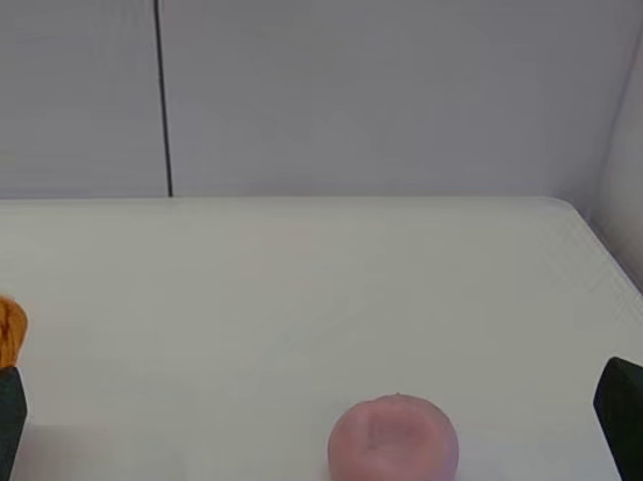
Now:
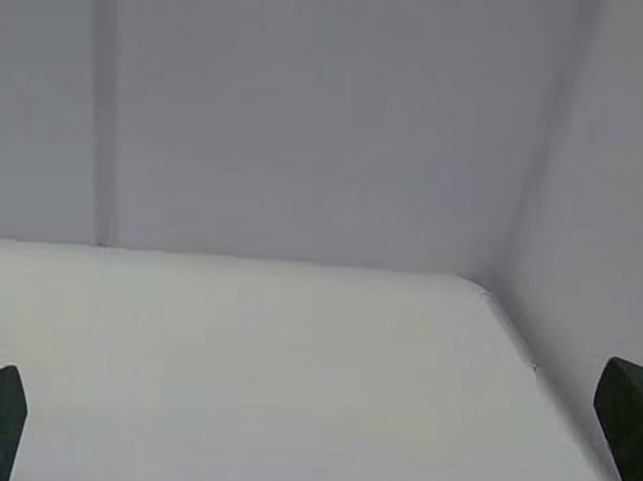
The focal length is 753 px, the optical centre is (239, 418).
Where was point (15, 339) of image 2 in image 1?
[86, 296]
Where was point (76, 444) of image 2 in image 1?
[151, 395]
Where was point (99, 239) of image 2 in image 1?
[169, 189]
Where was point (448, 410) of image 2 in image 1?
[536, 340]
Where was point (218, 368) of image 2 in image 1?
[290, 312]
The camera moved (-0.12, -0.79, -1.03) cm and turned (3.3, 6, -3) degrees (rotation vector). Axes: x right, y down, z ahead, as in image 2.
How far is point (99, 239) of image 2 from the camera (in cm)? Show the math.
Match in image 1: (169, 189)
Lens distortion: small
With the camera's turn undone = (169, 189) rotated by (-3.3, -6, 3) degrees = (101, 227)
Disparity in y = 227 - 239 = -12 px
Pixels from centre = 227 - 418 = -191 px
Depth = (focal length · move down - pixels from centre · move ahead) / disparity = (753 · (-0.79) - (-191) · (-1.03)) / (-12) = (-594.87 - 196.73) / (-12) = -791.6 / (-12) = 66.0 cm
